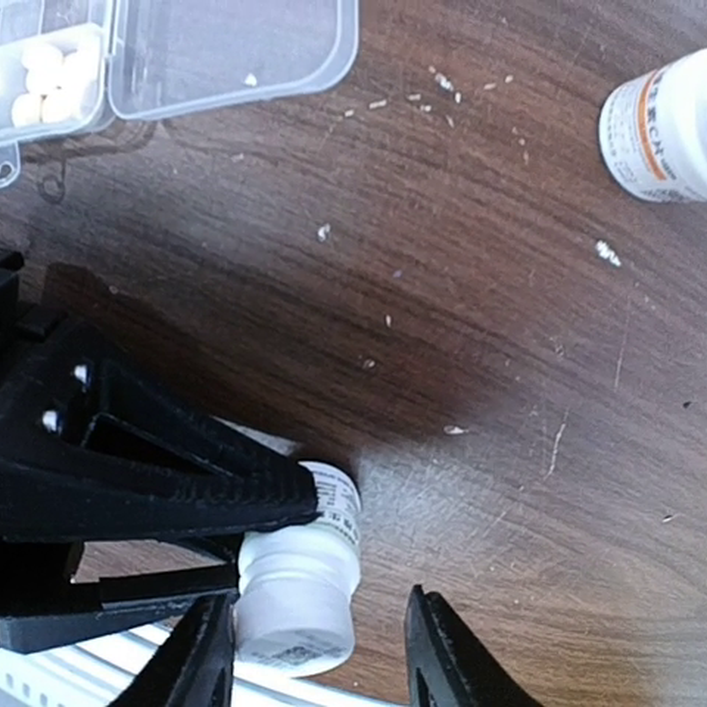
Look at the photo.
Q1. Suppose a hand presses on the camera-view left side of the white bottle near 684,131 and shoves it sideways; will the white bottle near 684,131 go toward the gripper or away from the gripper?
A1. away from the gripper

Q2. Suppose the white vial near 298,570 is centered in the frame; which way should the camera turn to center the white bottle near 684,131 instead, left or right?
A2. right

